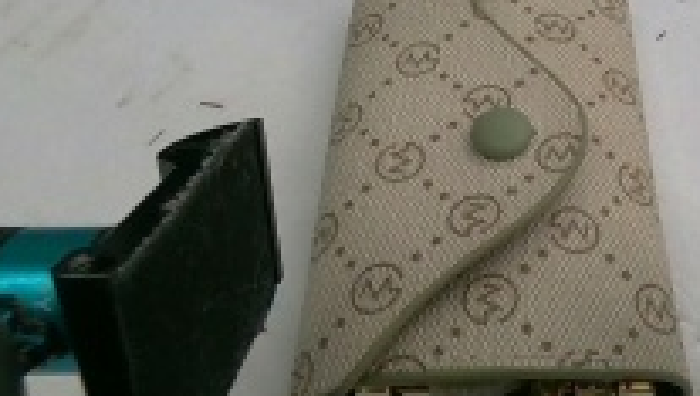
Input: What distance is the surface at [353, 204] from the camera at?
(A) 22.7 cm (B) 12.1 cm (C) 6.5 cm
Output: (B) 12.1 cm
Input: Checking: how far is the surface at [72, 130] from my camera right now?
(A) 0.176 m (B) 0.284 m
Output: (A) 0.176 m
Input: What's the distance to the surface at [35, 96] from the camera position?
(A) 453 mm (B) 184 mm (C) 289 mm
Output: (B) 184 mm
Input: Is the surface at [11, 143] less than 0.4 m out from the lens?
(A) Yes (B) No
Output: (A) Yes
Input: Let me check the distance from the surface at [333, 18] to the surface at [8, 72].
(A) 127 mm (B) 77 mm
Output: (B) 77 mm
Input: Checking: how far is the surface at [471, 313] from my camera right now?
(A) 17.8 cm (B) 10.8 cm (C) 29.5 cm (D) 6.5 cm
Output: (B) 10.8 cm
